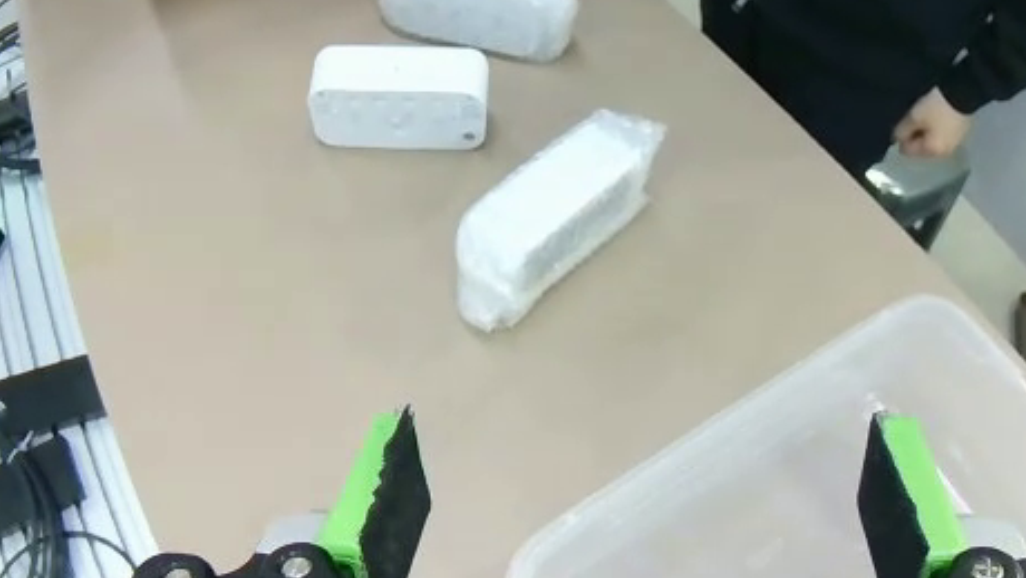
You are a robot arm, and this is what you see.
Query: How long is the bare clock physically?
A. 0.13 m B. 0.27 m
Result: A
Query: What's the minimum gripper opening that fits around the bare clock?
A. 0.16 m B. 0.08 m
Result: B
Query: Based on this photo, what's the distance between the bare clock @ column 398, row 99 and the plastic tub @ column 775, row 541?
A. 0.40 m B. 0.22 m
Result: A
